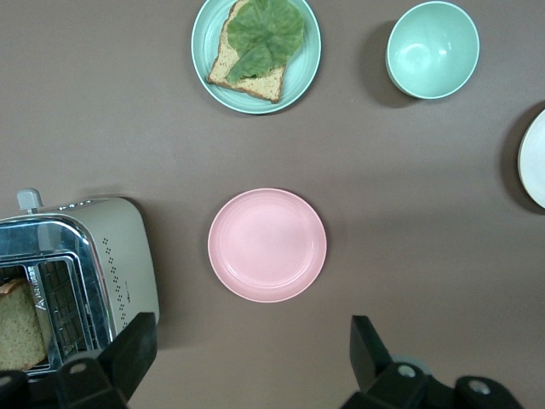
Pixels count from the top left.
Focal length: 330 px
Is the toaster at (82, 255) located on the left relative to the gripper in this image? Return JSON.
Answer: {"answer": true}
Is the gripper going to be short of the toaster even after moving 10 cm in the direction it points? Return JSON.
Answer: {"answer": true}
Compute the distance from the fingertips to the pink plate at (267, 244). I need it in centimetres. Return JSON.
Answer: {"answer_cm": 40.6}
